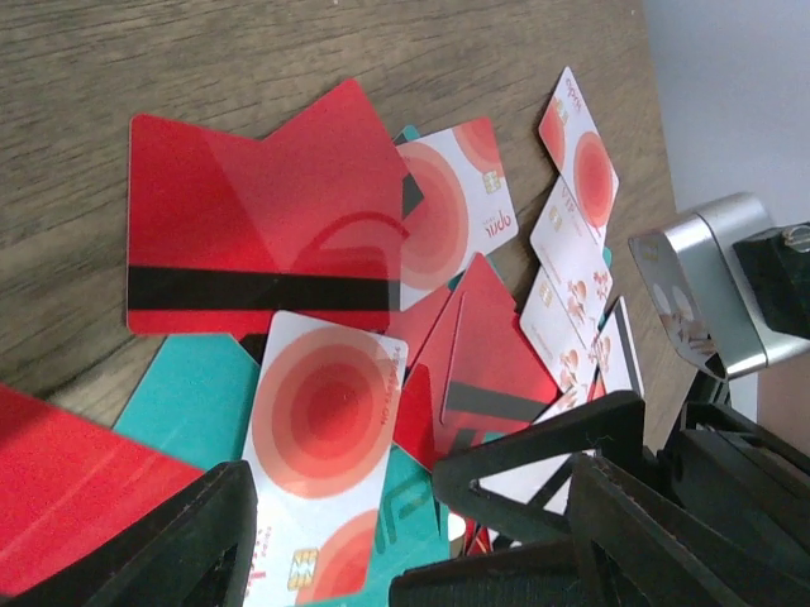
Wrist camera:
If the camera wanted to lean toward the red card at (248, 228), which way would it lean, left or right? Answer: left
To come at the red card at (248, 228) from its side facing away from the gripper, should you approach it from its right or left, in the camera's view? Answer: left
